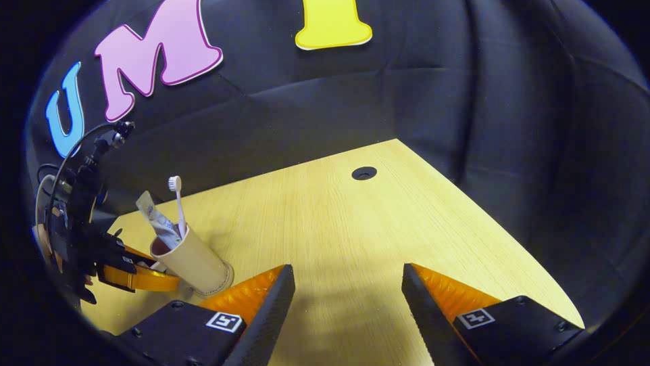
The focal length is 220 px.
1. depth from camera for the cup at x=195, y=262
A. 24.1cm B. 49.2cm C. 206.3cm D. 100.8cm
A.
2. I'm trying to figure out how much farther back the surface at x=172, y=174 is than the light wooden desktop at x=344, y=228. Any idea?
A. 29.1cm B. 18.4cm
B.
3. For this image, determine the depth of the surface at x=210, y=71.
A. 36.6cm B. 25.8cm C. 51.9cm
A.
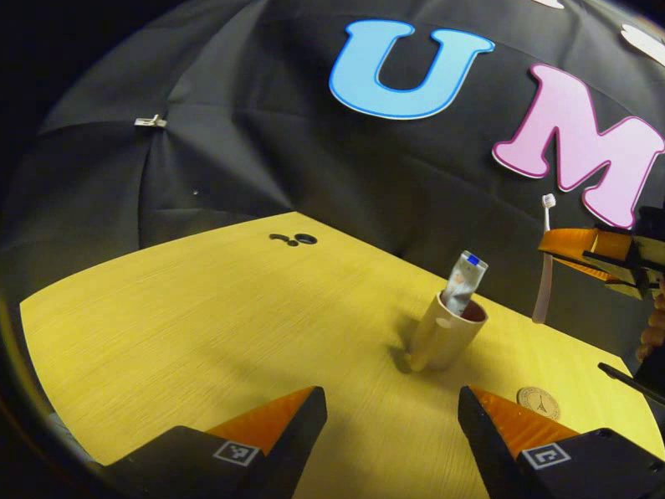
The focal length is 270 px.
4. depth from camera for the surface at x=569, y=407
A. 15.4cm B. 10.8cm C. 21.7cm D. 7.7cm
C.
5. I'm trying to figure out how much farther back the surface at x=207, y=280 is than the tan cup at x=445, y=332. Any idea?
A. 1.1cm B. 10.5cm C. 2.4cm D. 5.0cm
B.
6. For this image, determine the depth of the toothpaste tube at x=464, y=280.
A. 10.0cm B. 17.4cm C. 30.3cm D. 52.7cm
C.
